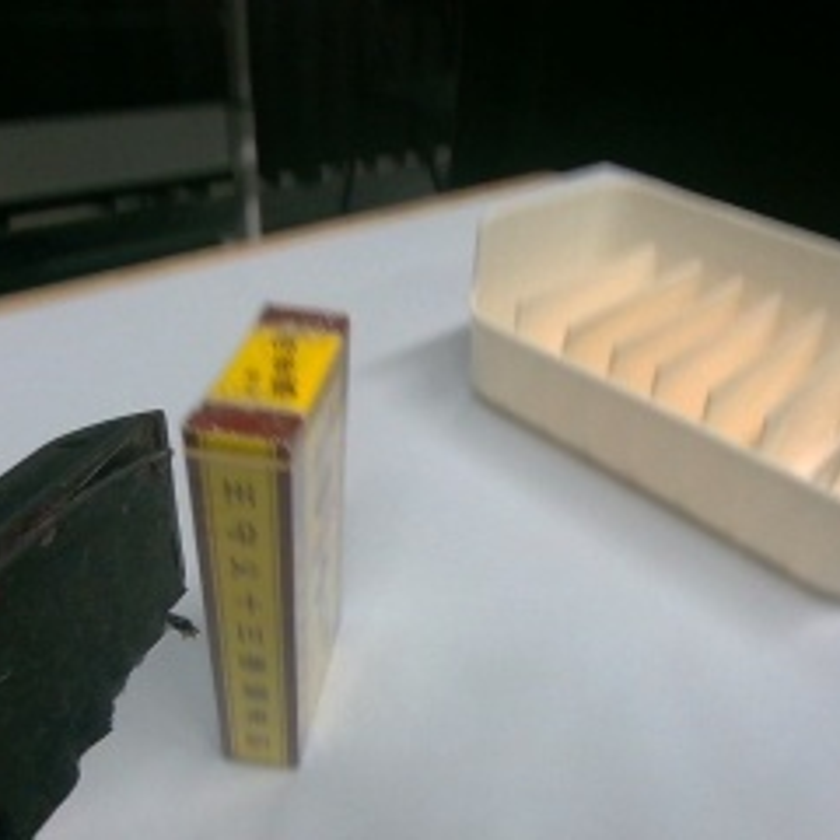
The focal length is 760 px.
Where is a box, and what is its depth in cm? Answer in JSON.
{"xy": [264, 540], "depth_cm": 17.4}
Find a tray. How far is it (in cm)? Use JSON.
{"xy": [761, 376], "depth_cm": 34.3}
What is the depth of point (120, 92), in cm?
216.5
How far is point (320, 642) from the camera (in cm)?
23.1
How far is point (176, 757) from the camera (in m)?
0.224
